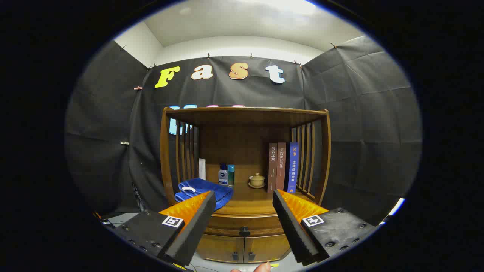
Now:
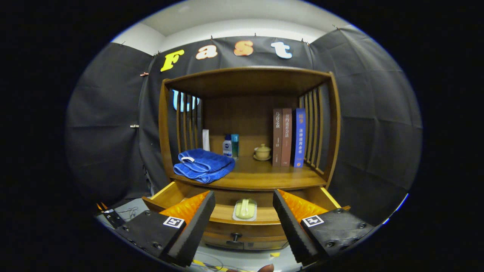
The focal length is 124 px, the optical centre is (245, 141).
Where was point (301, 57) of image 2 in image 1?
[293, 82]
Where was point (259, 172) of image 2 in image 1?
[256, 200]
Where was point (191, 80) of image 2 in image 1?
[192, 113]
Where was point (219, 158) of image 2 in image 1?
[218, 188]
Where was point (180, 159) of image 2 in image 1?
[181, 189]
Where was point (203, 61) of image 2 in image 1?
[198, 82]
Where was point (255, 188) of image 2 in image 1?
[253, 215]
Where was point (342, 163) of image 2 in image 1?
[329, 184]
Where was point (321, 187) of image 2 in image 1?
hidden
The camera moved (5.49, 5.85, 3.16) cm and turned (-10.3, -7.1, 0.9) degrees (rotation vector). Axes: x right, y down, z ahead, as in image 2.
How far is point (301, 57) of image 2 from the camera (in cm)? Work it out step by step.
In image 1: (293, 82)
Lens distortion: too large to triangulate
Depth by eye ~ 86.4 cm
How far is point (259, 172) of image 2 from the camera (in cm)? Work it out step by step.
In image 1: (256, 200)
Lens distortion: too large to triangulate
Depth by eye ~ 44.0 cm
